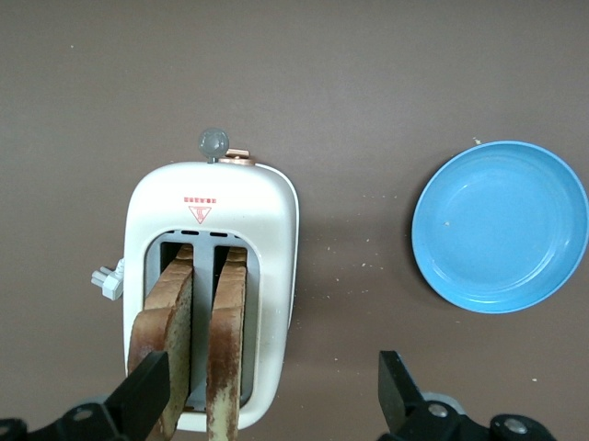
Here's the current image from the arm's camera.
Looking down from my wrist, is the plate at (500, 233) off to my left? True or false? false
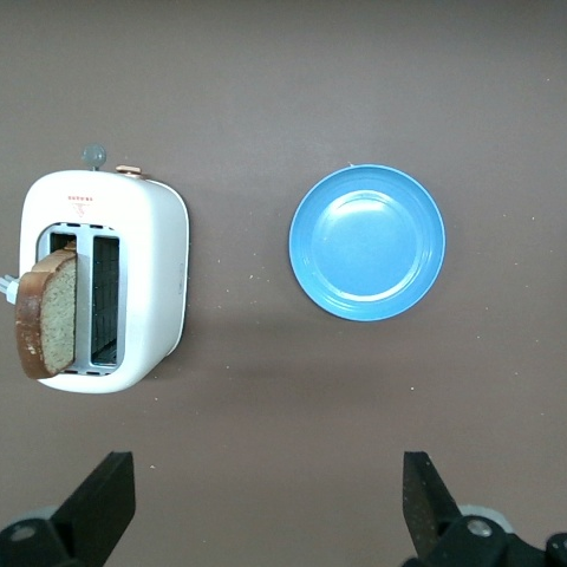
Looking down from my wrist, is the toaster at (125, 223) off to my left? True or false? true
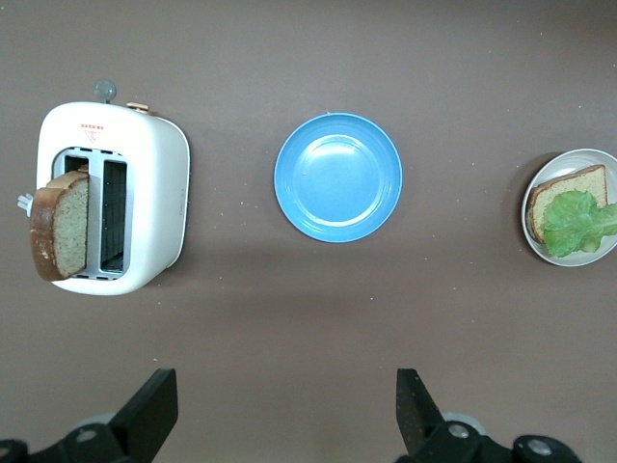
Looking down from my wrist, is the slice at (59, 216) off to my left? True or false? true
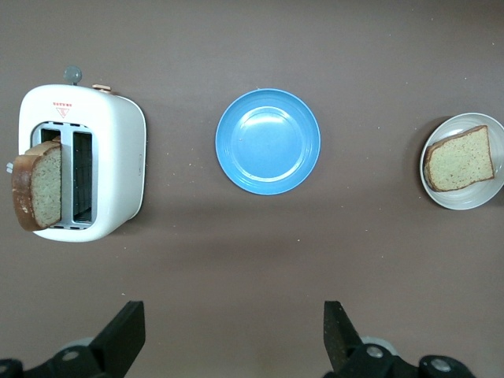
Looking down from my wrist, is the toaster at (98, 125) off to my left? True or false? true
